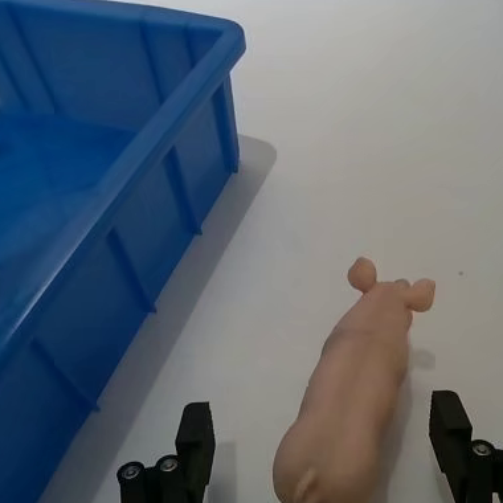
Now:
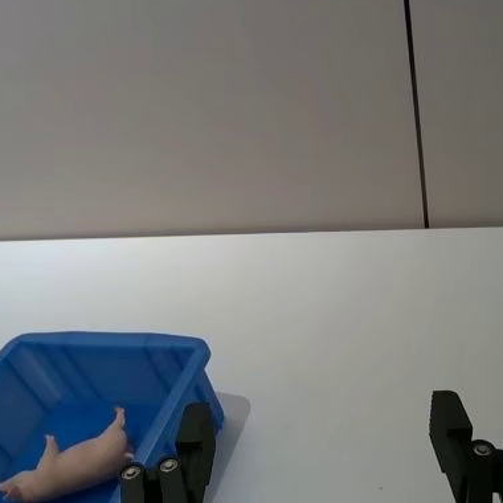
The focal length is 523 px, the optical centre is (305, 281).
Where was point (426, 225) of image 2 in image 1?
out of view
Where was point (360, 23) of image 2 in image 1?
out of view
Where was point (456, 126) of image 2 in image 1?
out of view
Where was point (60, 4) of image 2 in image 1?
out of view
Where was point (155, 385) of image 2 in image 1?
[146, 99]
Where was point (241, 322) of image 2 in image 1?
[263, 58]
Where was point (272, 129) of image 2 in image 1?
out of view
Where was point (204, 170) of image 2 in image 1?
out of view
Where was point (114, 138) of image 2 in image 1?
out of view
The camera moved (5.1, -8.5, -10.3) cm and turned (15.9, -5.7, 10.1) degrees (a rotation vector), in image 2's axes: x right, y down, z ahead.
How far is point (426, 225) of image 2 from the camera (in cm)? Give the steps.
Same point in image 1: out of view, so can't triangulate
Depth ≈ 56.2 cm
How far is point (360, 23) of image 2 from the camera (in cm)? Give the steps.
Same point in image 1: out of view, so can't triangulate
Depth ≈ 44.7 cm
